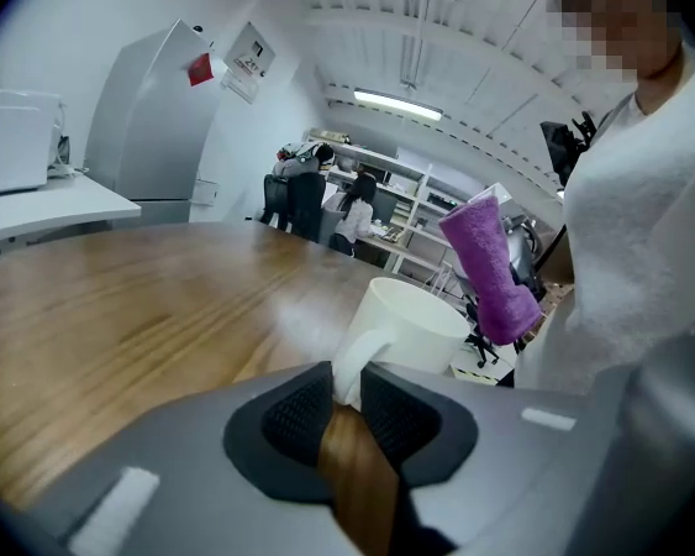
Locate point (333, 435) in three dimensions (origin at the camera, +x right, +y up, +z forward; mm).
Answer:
(-9, -112, 110)

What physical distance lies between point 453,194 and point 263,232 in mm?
3441

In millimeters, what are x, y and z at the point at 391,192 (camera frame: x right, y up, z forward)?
(682, 1303, 2633)

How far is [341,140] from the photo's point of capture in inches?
98.28

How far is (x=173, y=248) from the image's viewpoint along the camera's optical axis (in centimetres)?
24.3

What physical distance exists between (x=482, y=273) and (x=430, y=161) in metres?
3.92

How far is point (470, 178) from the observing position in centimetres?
300.8

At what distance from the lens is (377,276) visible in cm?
55.1

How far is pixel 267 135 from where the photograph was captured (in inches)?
66.22

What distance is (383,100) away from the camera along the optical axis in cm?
188.4

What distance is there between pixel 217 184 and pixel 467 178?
13.313ft

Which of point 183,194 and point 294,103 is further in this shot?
point 294,103

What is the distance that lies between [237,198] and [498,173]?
4.41m

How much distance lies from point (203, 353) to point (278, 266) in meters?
0.24

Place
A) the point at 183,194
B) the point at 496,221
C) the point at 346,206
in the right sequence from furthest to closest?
the point at 346,206 > the point at 183,194 > the point at 496,221

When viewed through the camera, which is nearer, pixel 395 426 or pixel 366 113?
pixel 395 426

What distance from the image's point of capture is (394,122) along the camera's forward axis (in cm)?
278.1

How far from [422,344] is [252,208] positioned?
8.026 ft

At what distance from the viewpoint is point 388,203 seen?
7.787 feet

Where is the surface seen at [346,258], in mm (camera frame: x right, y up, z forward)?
(-4, 63, 611)

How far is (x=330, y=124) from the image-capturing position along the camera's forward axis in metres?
2.96

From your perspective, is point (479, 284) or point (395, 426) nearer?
point (395, 426)

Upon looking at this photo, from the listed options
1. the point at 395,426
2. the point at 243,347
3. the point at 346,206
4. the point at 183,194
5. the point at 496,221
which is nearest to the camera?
the point at 395,426
